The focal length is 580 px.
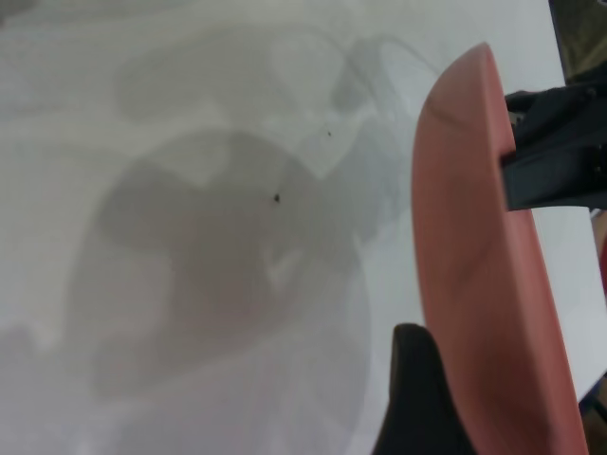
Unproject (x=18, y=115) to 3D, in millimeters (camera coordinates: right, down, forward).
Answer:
(-120, -49, 241)

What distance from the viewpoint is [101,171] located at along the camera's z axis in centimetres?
26.3

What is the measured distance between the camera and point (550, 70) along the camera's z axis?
0.665 metres

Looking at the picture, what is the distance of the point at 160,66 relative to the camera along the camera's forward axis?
0.961ft

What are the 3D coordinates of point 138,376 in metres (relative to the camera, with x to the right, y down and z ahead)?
(-0.077, 0.064, 0.262)

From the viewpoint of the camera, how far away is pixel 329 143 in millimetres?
377

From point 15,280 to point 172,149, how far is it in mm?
97

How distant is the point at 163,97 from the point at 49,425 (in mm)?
159

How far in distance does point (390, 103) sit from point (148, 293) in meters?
0.244

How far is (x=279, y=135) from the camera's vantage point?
0.345 metres

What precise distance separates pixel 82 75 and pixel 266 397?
184 millimetres

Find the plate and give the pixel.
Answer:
[485, 275]

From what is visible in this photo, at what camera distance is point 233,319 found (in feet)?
0.997

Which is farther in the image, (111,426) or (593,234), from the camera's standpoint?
(593,234)

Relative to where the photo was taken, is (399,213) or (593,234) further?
(593,234)

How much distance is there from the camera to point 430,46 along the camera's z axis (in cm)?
48.2

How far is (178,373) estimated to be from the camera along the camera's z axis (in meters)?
0.277

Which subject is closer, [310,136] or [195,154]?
[195,154]
